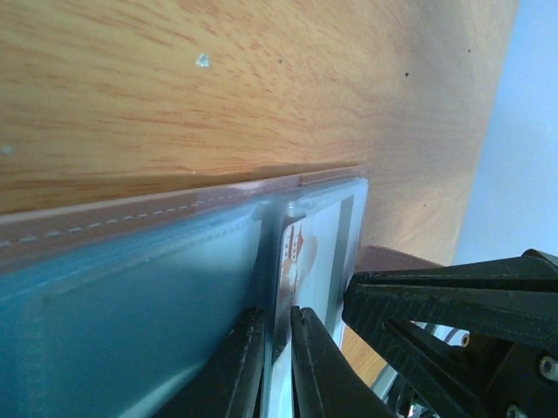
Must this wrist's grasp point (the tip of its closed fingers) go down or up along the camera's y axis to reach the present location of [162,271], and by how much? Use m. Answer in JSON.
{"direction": "up", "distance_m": 0.022}

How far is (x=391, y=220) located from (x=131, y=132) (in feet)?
0.595

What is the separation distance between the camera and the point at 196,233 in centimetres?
7.0

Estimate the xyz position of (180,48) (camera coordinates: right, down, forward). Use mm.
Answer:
(-18, -30, 64)

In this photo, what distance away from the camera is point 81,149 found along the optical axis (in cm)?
5.3

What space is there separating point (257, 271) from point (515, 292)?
9.2 cm

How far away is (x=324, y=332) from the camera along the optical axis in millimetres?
77

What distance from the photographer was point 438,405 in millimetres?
119

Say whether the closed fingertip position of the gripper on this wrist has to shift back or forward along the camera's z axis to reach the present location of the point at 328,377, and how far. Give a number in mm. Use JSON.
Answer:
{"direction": "back", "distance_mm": 35}

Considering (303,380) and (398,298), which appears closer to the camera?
(303,380)

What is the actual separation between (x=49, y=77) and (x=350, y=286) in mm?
117

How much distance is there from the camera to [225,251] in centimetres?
7.7

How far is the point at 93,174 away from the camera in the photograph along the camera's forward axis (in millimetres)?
56

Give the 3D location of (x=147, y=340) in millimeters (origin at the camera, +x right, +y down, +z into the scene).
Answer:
(-24, 25, 64)

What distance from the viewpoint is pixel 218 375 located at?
0.061 meters

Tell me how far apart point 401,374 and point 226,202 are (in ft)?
0.317

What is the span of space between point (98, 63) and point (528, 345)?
14.5cm

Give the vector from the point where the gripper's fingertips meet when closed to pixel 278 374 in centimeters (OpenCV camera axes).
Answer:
(0.0, 1.6, 0.6)

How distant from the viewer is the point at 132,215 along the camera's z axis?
0.062 m

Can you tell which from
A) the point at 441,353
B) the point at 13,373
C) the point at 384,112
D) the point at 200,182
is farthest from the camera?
the point at 384,112

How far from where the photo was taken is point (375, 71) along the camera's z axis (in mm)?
140

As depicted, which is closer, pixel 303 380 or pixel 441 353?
pixel 303 380

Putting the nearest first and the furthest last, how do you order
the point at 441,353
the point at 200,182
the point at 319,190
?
the point at 200,182 < the point at 319,190 < the point at 441,353

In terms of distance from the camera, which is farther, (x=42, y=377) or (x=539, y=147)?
(x=539, y=147)

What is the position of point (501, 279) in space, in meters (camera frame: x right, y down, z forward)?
(0.083, 0.027, 0.125)

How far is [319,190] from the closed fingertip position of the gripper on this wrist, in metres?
0.042

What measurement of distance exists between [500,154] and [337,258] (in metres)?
0.615
